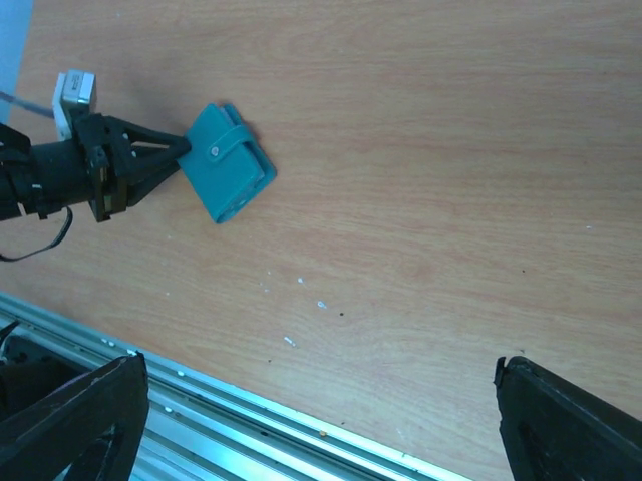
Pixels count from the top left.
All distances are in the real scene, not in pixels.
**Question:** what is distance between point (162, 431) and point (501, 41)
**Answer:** About 474 millimeters, straight-line.

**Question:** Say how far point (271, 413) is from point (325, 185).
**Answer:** roughly 212 millimeters

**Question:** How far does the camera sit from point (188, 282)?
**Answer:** The depth is 409 millimeters.

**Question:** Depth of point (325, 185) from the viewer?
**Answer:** Depth: 355 millimeters.

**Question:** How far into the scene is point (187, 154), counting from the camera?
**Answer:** I'd estimate 399 millimeters.

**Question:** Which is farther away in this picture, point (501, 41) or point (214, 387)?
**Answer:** Farther: point (214, 387)

